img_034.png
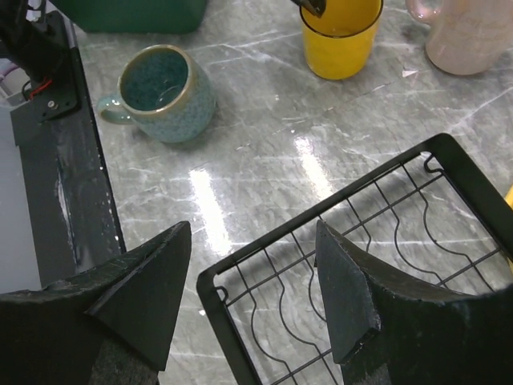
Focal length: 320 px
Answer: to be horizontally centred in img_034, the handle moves right.
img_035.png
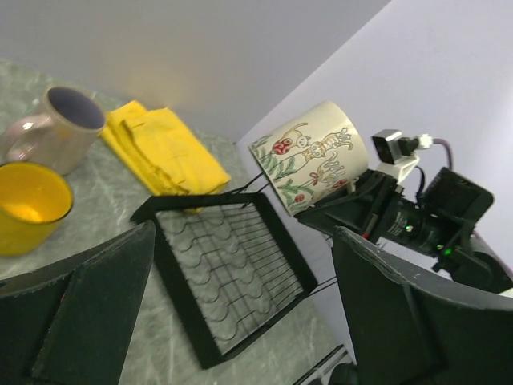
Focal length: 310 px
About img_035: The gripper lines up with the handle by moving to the left.
